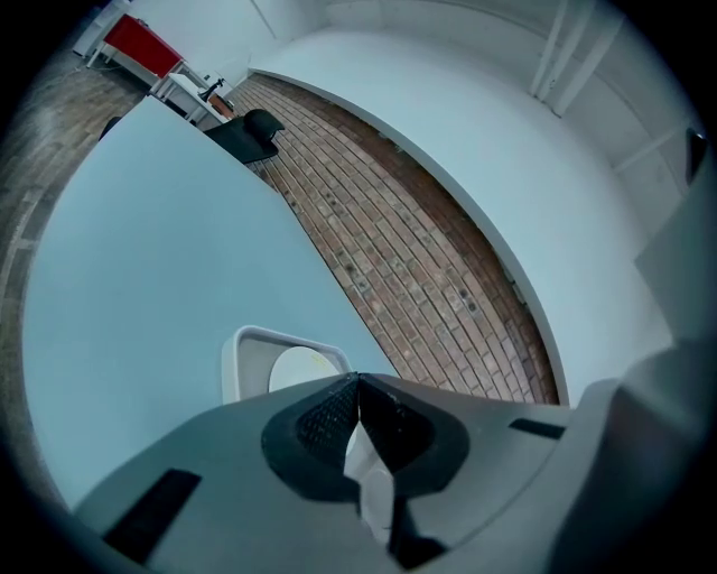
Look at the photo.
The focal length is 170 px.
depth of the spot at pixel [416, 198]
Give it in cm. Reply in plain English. The spot at pixel [416, 198] has a depth from the camera of 75.8 centimeters.
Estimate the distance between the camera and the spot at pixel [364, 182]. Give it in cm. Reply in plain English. The spot at pixel [364, 182] has a depth from the camera of 81.4 centimeters.
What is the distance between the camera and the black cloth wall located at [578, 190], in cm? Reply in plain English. I can't see the black cloth wall here.
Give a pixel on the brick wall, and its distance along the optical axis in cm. [426, 259], 73.9 centimeters
